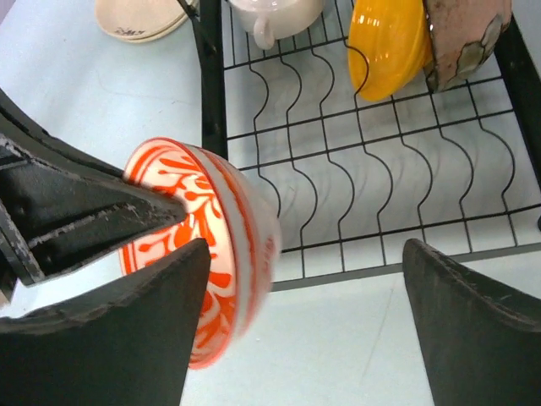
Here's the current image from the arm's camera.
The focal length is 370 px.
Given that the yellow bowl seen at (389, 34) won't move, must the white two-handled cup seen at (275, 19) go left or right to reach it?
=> right
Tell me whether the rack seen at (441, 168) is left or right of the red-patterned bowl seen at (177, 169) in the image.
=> right
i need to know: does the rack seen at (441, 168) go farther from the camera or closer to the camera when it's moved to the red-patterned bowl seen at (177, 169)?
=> closer
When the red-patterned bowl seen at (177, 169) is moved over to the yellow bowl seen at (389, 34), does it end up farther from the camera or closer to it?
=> farther
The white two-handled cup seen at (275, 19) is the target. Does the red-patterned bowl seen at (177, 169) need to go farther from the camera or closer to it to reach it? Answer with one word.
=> farther
